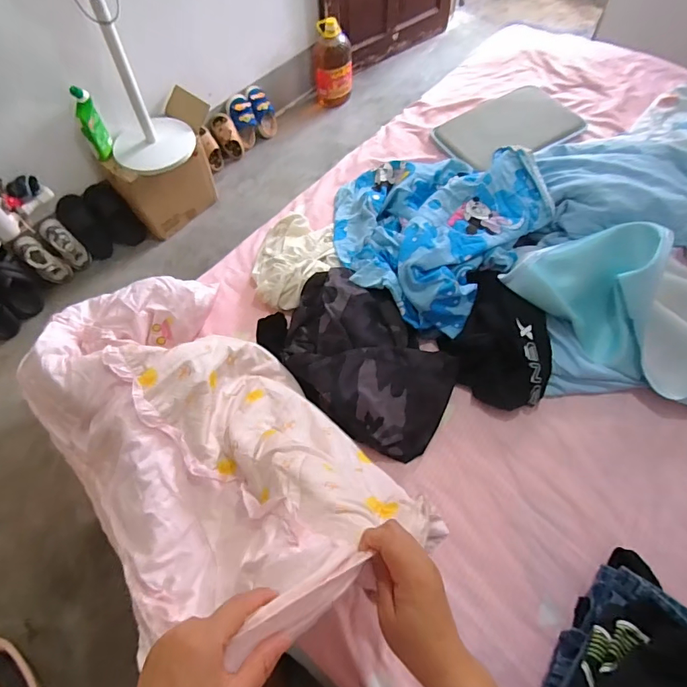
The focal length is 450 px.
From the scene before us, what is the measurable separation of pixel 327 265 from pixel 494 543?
61.7cm

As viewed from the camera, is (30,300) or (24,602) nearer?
(24,602)

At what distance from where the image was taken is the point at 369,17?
219.7cm

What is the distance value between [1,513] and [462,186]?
5.309 ft

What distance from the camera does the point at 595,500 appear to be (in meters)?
0.801

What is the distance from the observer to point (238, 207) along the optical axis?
6.328 feet

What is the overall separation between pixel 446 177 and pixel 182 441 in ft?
2.865

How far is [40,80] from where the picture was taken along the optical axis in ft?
4.694

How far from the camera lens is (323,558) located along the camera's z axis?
0.386 meters

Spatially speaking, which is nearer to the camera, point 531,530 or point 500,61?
point 531,530

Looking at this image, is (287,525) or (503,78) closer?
(287,525)

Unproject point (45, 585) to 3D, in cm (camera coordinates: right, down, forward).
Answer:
(-80.0, 64.9, 119.0)

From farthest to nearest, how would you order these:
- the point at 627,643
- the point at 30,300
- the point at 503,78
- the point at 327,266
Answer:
the point at 30,300 → the point at 503,78 → the point at 327,266 → the point at 627,643

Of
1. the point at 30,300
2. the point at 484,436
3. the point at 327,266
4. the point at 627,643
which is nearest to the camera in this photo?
the point at 627,643

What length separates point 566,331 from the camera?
0.890m

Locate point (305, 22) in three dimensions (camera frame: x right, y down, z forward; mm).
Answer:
(-176, -1469, 2051)

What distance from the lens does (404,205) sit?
1.053 meters

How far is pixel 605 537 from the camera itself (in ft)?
2.528

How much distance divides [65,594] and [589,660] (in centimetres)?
124.6

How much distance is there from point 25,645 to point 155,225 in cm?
140.9

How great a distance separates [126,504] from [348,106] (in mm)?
2165

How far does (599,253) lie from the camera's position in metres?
0.907

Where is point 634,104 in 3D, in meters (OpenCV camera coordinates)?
(0.855, -0.702, 1.339)
